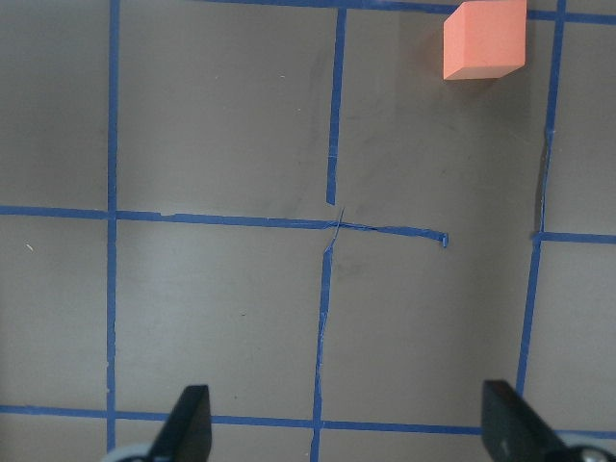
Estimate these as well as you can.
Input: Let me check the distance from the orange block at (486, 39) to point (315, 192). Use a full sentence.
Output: The segment joining the orange block at (486, 39) and point (315, 192) has a length of 22.6 centimetres.
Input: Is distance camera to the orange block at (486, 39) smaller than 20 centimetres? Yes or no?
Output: No
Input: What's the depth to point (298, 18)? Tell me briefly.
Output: The camera's distance to point (298, 18) comes out to 47.7 centimetres.
